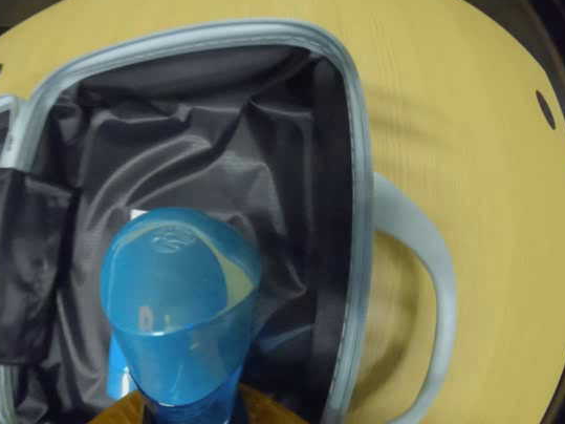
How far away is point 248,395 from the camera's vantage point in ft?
0.394

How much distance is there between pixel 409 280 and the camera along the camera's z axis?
0.239m

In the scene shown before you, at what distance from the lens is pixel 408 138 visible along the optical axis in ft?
0.857

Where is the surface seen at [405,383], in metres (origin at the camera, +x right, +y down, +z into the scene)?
(0.103, 0.137, 0.220)

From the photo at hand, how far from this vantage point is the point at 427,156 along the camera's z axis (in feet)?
0.837

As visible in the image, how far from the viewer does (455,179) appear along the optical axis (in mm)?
247

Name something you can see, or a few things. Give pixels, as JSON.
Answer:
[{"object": "open suitcase", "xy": [350, 168]}, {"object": "blue bottle", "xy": [180, 304]}]

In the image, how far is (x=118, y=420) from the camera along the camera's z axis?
83 millimetres

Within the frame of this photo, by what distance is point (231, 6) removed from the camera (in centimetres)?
33.2

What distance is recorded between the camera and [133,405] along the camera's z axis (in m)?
0.095
